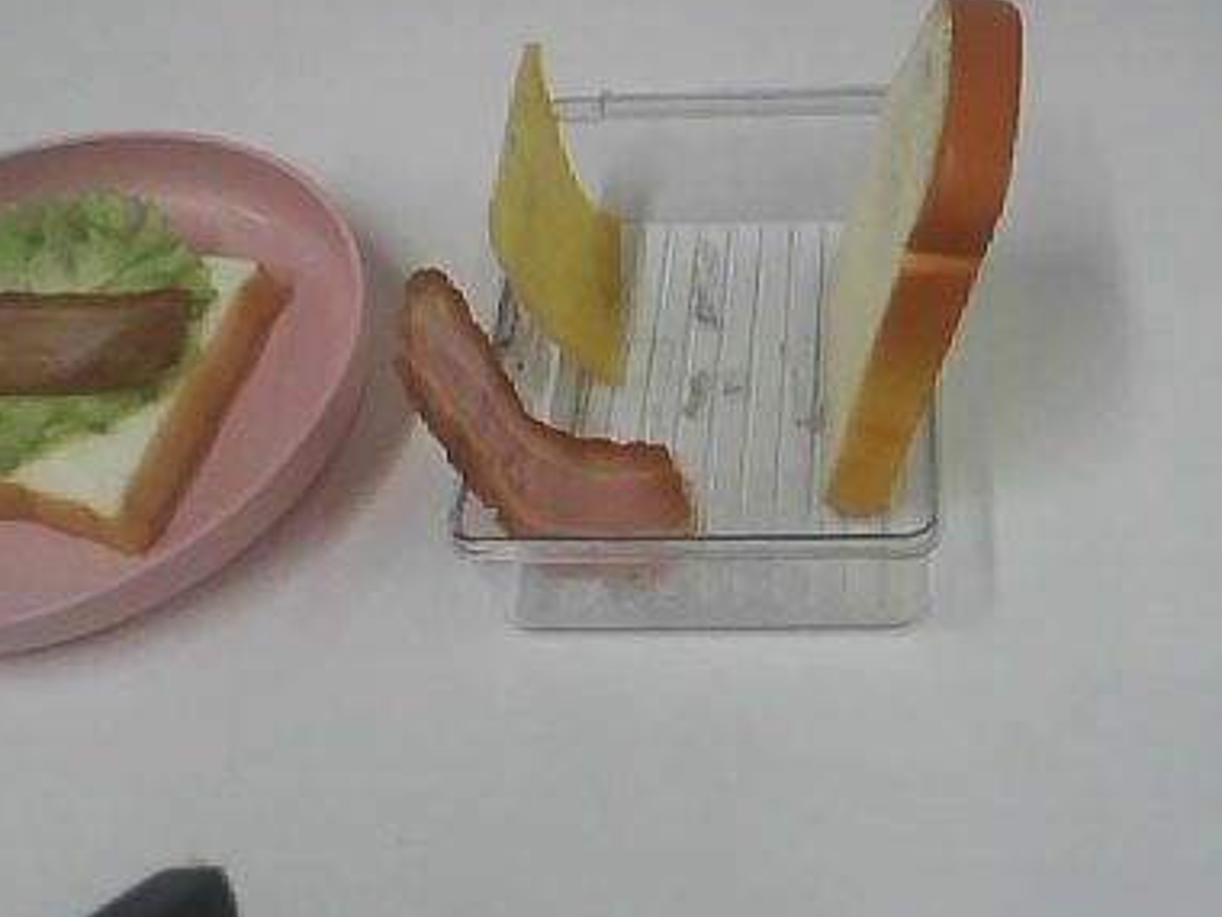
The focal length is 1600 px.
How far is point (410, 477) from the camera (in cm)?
50.5
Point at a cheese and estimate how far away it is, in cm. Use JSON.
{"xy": [557, 246], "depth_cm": 51.9}
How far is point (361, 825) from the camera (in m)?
0.43
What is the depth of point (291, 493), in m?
0.48
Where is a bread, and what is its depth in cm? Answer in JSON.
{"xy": [927, 204], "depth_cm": 39.6}
